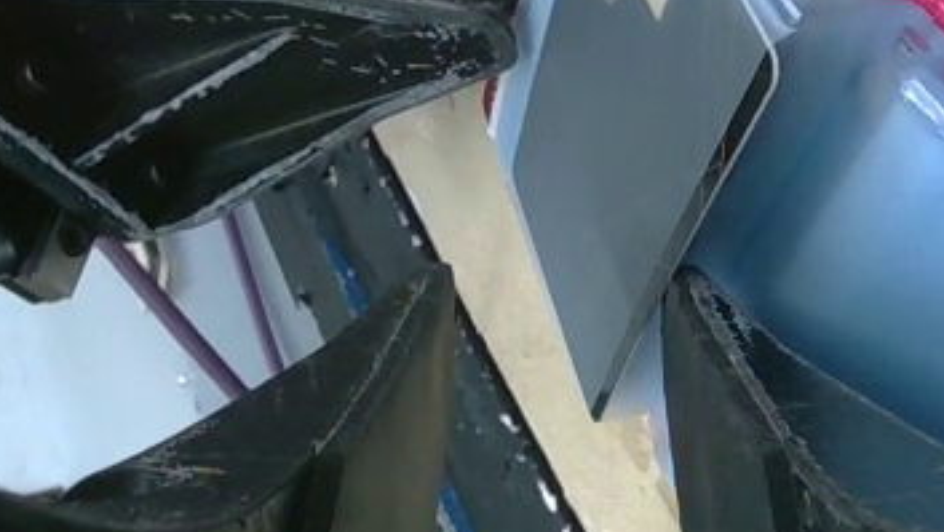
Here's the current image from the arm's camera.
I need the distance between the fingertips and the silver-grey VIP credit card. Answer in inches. 1.4 inches
